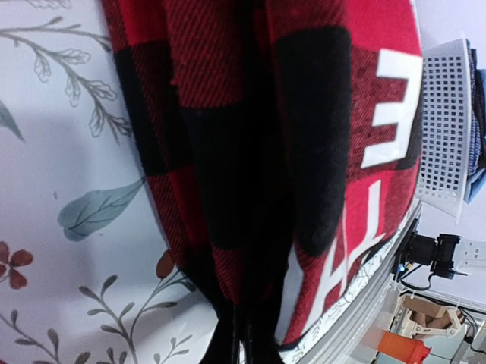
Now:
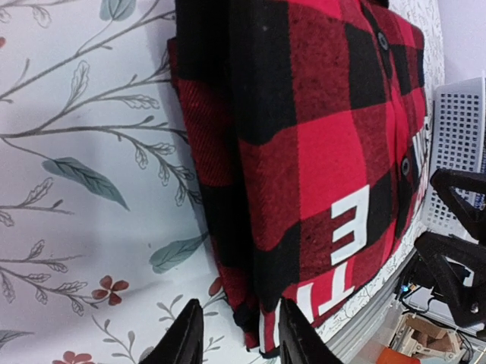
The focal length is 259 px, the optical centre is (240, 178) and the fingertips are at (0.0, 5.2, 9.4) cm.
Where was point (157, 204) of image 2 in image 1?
[63, 132]
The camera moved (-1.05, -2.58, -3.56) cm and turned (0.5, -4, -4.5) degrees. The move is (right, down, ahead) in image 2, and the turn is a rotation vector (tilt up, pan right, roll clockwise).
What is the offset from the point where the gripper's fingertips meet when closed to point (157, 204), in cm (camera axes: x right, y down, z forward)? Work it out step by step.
Match in image 1: (63, 132)
Lens distortion: too large to triangulate
Estimated depth ≈ 9.8 cm
Right of the camera ≈ -3.3 cm
Down from the camera ≈ 1.0 cm
Offset = (right, down, depth) − fingertips = (-3.3, 1.0, 9.8) − (0.0, 5.2, 9.4) = (-3.3, -4.2, 0.4) cm
Is that point where the fingertips would close? no
